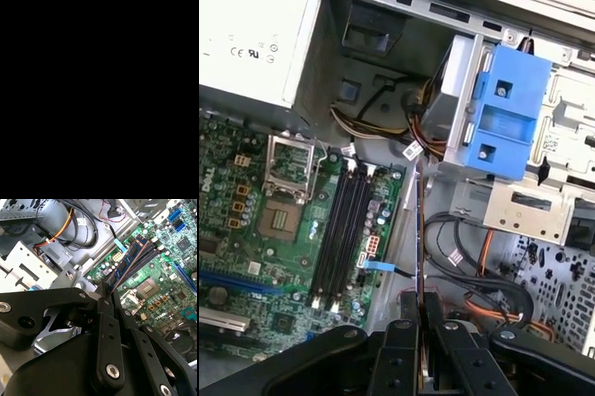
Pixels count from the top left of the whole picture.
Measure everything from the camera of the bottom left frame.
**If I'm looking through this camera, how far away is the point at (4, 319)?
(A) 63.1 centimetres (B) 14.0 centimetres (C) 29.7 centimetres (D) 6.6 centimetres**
(D)

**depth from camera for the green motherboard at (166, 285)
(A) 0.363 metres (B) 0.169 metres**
(A)

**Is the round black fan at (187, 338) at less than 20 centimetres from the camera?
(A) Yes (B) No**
(B)

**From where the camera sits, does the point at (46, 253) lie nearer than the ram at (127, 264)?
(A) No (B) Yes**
(A)

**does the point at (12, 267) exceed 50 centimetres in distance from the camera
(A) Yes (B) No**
(B)

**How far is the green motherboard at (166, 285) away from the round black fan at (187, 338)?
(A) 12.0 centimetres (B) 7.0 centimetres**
(A)

